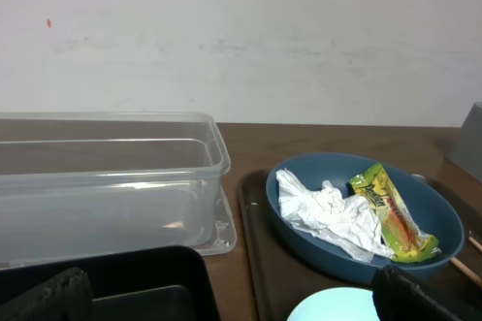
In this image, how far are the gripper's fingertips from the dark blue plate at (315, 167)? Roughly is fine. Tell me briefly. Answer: About 14 inches.
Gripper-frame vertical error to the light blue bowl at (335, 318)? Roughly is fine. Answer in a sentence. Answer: Move 5 inches down.
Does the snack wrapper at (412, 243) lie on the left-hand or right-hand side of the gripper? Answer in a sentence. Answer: I'd say right.
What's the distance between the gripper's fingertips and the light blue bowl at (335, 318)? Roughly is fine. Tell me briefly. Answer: Close to 7 inches.
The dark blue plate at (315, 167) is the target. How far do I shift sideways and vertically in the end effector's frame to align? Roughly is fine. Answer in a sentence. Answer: You'd move 4 inches right and 4 inches down.
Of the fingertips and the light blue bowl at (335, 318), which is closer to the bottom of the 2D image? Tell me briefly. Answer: The light blue bowl at (335, 318) is closer to the bottom edge than the fingertips.
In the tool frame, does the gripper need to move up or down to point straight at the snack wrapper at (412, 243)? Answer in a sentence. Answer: Move the gripper down.
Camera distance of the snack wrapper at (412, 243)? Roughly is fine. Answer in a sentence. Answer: I'd say 13 inches.
